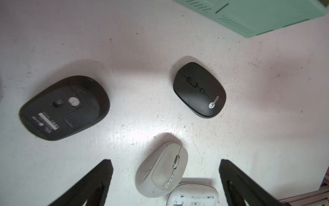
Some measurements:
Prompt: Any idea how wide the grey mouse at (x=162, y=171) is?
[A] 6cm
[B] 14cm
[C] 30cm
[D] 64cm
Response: A

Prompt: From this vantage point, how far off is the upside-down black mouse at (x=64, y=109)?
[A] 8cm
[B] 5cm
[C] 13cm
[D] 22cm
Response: C

